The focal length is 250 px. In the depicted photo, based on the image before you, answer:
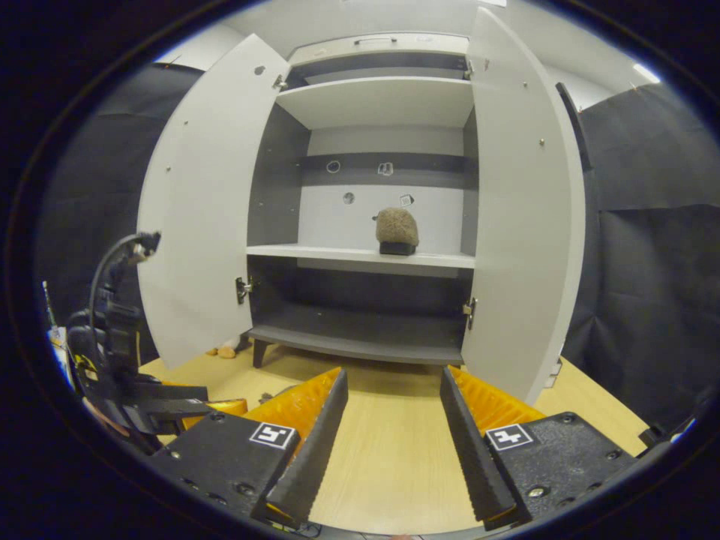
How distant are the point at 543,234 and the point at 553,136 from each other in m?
0.100

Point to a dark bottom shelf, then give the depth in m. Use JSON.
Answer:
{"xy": [362, 341], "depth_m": 0.435}

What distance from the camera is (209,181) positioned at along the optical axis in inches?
13.32

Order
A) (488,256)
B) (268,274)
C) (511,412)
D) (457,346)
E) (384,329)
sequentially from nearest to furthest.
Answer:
(511,412), (488,256), (457,346), (384,329), (268,274)

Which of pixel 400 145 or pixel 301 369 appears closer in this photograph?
pixel 301 369

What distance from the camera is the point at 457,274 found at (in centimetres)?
58.1

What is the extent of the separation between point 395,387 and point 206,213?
528 mm

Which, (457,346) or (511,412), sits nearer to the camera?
(511,412)

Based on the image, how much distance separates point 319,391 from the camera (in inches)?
4.67

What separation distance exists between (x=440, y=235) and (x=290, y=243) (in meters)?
0.433

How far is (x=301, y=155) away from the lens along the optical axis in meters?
0.665

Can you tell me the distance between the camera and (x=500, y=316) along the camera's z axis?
237mm

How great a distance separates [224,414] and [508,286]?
0.897ft

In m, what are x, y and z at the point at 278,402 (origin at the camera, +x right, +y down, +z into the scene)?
(-0.044, 0.075, 0.100)

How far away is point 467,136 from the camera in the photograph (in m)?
0.496

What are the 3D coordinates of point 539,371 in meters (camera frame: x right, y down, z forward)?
(0.144, 0.096, 0.138)

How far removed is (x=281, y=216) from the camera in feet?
2.038

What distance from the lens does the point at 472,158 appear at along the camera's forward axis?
45.7 centimetres
